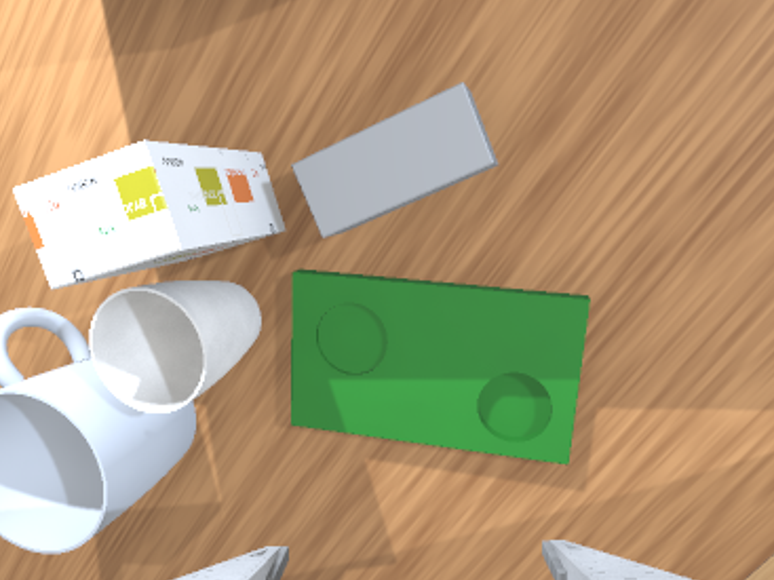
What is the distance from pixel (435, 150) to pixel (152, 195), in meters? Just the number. 0.11
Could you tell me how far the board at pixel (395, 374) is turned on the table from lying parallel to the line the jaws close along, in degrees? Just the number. 4
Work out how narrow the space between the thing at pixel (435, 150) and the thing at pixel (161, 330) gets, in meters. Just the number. 0.06
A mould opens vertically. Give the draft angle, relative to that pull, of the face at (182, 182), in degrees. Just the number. 0
